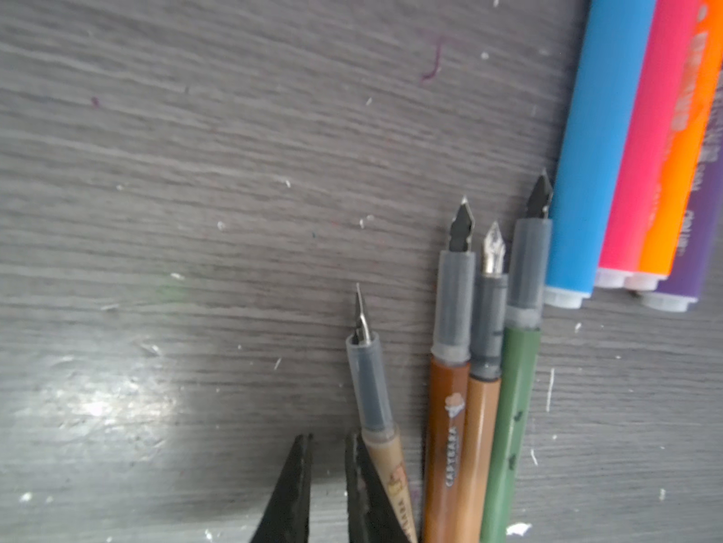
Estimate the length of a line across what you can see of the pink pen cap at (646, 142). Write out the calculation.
Actual span: about 1.2 cm
Endpoints: (627, 138), (666, 147)
Span in pixels = sqrt((666 - 627)^2 + (147 - 138)^2) = 40 px
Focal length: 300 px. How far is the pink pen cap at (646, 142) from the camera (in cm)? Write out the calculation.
Depth = focal length * actual span / span in pixels = 300 * 1.2 / 40 = 9.0 cm
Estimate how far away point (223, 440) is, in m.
0.091
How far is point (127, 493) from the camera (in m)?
0.087
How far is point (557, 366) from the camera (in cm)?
11.7
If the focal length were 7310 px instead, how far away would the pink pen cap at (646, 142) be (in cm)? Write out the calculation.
Depth = focal length * actual span / span in pixels = 7310 * 1.2 / 40 = 219.3 cm
